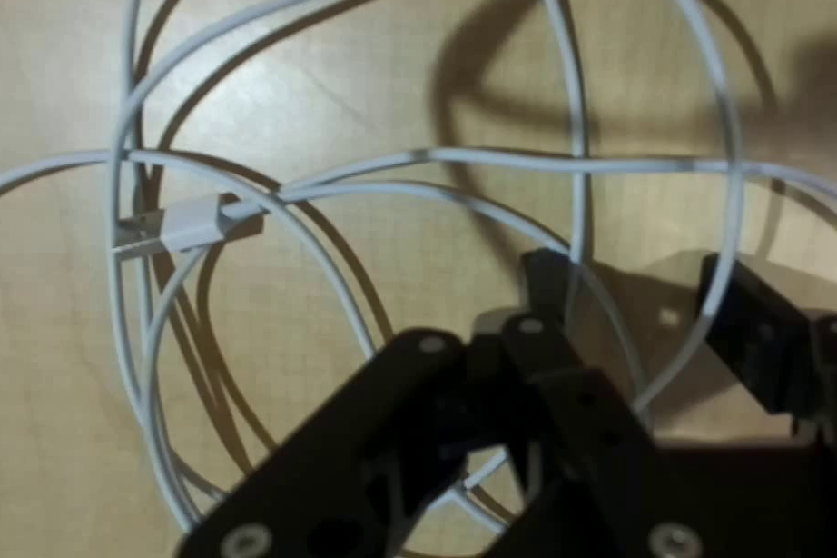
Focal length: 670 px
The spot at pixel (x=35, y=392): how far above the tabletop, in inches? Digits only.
0.0
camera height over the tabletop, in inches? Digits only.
6.7
